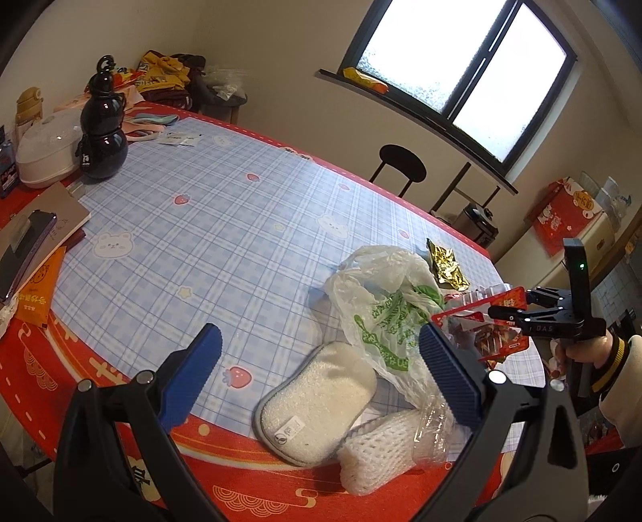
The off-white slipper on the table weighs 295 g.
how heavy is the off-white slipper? 295 g
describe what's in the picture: A table with a blue checked cloth over a red one holds a slipper, a plastic bag, a phone and other clutter, with gripper jaws in the foreground and a person's hand holding a black device at the right.
Camera-to-surface at (391, 121) range? Answer in a sentence. From where the picture was taken, the surface at (391, 121) is about 119.3 cm away.
Determine the distance from the black stool at pixel (401, 164) to the round table at pixel (225, 225). Answer in a sentence. The distance from the black stool at pixel (401, 164) to the round table at pixel (225, 225) is 96.1 cm.
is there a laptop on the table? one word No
Along the camera's optical axis, how much farther is the black stool at pixel (401, 164) than the surface at (523, 327)? Answer in a sentence. Relative to the camera, the black stool at pixel (401, 164) is deeper than the surface at (523, 327) by 85.6 cm.
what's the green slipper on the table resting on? The slipper is actually off-white, and it's resting on the tablecloth.
